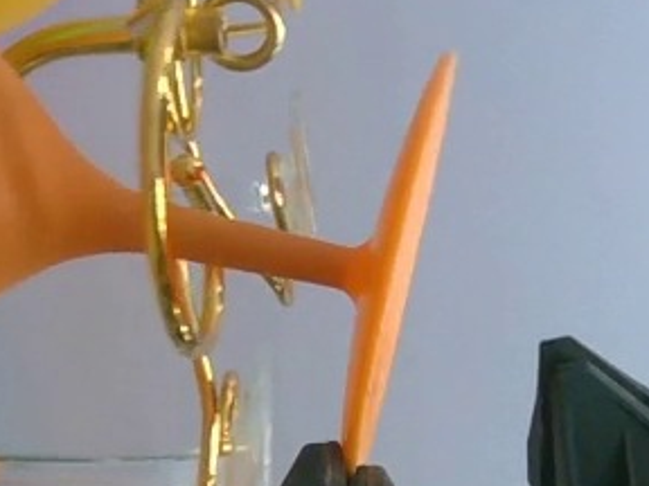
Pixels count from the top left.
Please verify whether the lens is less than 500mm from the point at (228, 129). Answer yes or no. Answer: no
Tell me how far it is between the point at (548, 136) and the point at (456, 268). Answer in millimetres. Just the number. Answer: 138
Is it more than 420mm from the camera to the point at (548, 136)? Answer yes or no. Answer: yes
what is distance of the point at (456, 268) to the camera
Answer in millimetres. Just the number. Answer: 847
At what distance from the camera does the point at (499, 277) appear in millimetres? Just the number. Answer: 846
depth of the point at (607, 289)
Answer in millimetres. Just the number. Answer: 843
